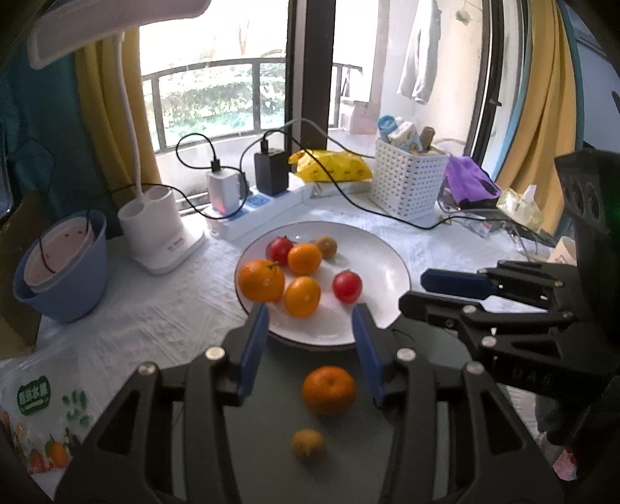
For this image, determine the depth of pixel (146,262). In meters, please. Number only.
0.256
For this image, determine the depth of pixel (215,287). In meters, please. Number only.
0.251
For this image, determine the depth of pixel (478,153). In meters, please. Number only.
0.773
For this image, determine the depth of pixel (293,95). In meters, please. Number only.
0.390
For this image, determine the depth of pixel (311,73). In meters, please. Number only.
0.346
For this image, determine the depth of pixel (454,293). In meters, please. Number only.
0.145
